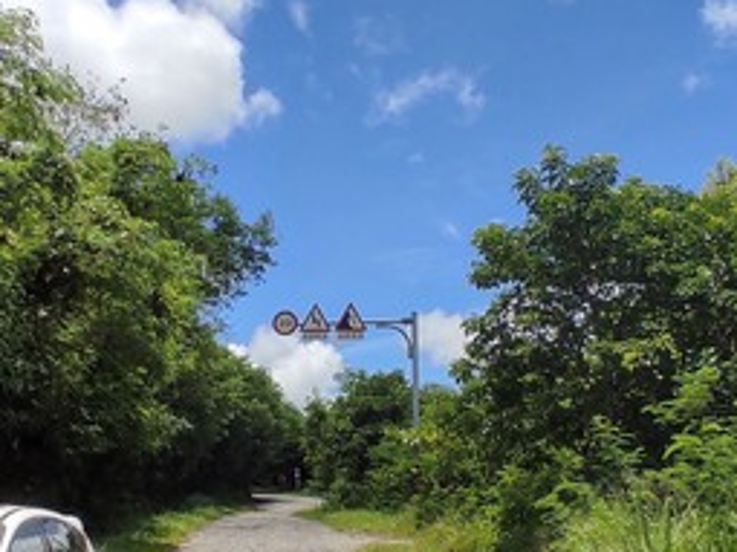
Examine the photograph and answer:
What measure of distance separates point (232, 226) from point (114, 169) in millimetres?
16602

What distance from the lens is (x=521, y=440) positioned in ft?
47.0

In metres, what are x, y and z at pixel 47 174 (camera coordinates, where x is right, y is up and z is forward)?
(-4.57, 1.41, 14.27)

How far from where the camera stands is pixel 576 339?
14.0 metres

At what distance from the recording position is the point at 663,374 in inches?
509

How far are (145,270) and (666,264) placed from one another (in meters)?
7.88

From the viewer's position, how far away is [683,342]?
12980 millimetres

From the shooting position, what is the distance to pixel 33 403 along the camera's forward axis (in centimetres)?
1695

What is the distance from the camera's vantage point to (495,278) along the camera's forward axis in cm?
1436

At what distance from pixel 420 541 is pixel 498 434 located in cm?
860

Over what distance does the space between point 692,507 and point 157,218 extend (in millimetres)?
16773

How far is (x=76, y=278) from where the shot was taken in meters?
15.8

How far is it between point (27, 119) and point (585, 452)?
8.47m

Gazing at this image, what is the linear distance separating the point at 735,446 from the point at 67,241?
10.1m

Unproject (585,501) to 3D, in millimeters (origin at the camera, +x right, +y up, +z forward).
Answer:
(2505, -2649, 11732)

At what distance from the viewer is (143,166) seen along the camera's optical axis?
69.2ft

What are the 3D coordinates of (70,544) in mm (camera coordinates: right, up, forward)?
(-2228, -2007, 7218)

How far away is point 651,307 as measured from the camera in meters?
13.4
